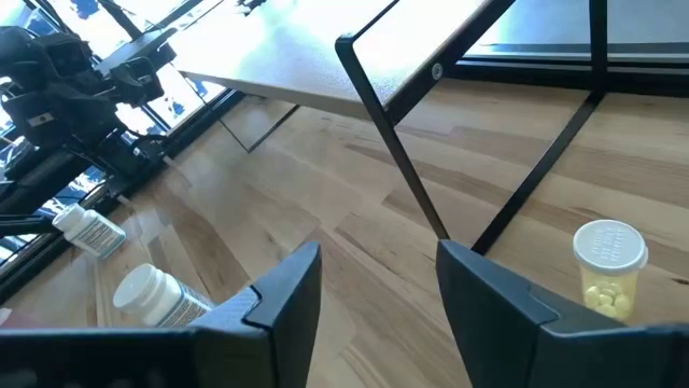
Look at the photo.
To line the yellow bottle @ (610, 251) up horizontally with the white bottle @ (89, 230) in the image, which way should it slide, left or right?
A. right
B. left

B

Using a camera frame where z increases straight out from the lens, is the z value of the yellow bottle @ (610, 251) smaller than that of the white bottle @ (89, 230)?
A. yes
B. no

A

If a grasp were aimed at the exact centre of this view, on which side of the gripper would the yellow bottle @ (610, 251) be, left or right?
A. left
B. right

B

